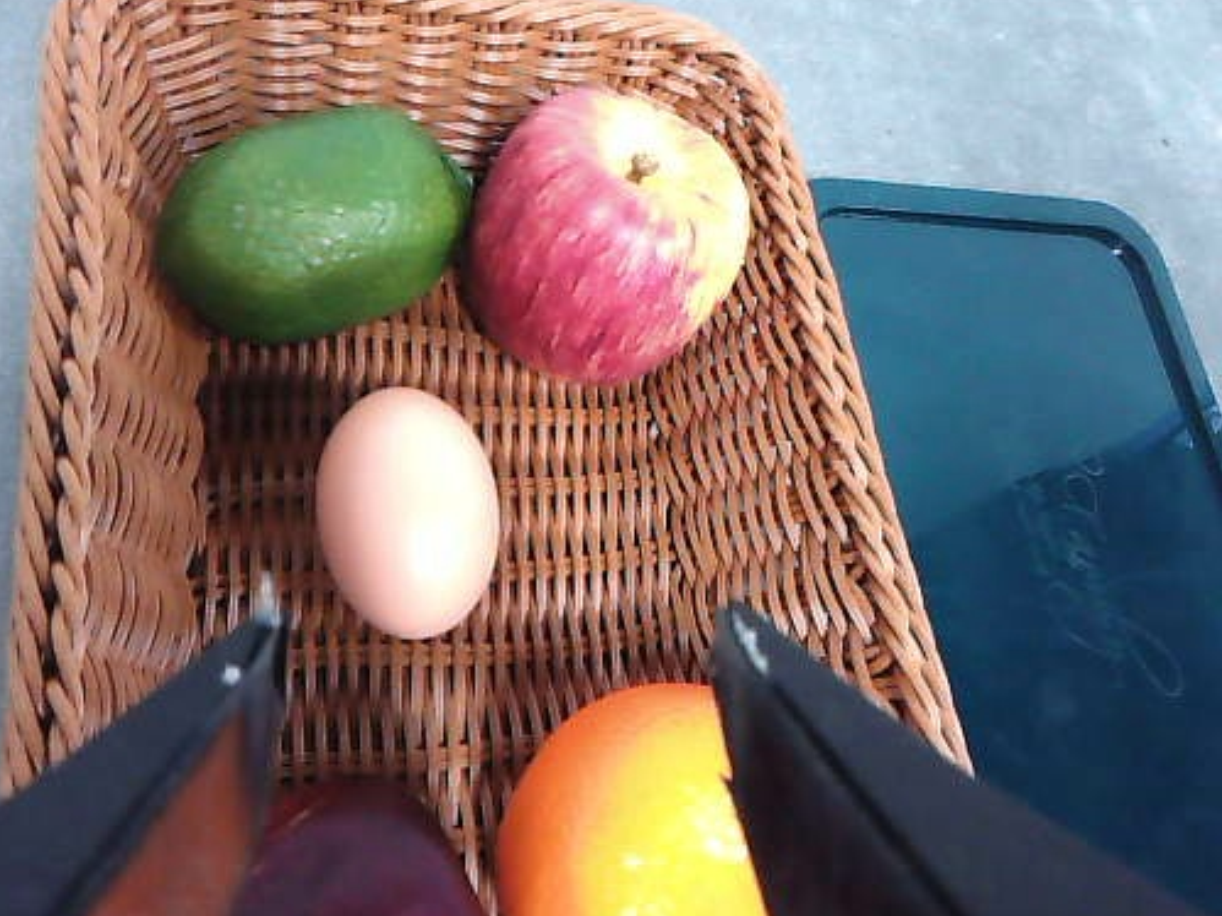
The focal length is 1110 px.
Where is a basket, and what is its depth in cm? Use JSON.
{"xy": [679, 491], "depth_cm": 31.5}
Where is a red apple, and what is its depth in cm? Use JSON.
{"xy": [613, 221], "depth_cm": 26.5}
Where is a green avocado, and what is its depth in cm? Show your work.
Location: (319, 221)
Opposite edges: (164, 275), (460, 172)
Size in the image = √((460 - 164)² + (275 - 172)²) = 313 px
True size ≈ 7.9 cm
Distance = focal length × true size / size in the image = 1110 × 7.9 / 313 = 28.0 cm
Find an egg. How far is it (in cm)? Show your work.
Location: (407, 483)
Opposite edges: (407, 388), (407, 638)
Size in the image = 638 - 388 = 250 px
True size ≈ 5.9 cm
Distance = focal length × true size / size in the image = 1110 × 5.9 / 250 = 26.2 cm
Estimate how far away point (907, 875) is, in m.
0.078
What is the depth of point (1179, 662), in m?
0.355
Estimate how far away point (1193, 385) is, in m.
0.408
